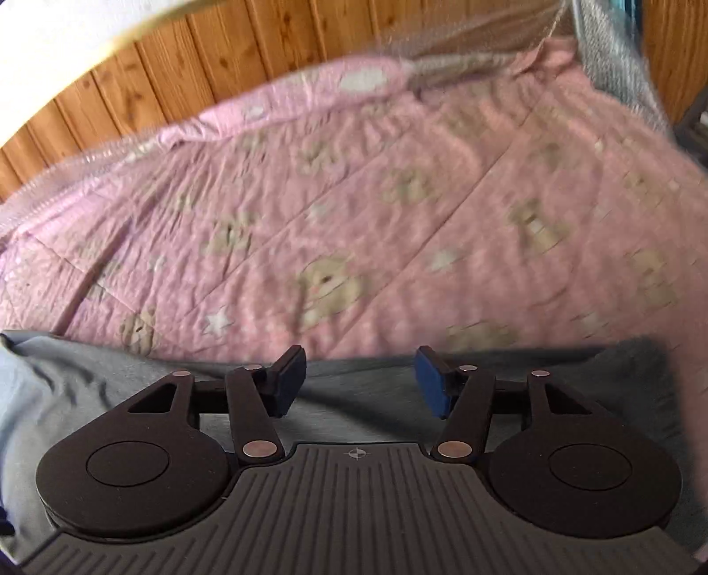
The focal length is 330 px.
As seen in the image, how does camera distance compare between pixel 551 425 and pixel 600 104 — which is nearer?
pixel 551 425

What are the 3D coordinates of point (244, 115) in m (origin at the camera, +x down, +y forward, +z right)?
(-0.240, 0.395, -0.163)

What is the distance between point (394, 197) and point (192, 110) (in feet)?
1.237

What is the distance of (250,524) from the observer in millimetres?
39

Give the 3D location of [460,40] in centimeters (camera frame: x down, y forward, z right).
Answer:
(-38.4, 39.1, 15.5)

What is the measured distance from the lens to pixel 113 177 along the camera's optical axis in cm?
40.3

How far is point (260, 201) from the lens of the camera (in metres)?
0.301

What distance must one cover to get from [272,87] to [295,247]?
0.970ft

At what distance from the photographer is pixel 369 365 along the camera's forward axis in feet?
0.617

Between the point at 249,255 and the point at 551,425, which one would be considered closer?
the point at 551,425

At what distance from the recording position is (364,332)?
0.203m

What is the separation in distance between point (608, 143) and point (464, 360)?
385 mm

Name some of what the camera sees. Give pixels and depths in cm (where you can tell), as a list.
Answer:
- pink quilt (398, 212): 26.6 cm
- grey garment (354, 393)

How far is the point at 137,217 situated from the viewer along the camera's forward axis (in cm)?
32.6

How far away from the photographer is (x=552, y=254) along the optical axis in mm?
221

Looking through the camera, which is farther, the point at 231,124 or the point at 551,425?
the point at 231,124

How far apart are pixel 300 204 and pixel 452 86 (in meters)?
0.315

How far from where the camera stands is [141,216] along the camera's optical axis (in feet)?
1.068
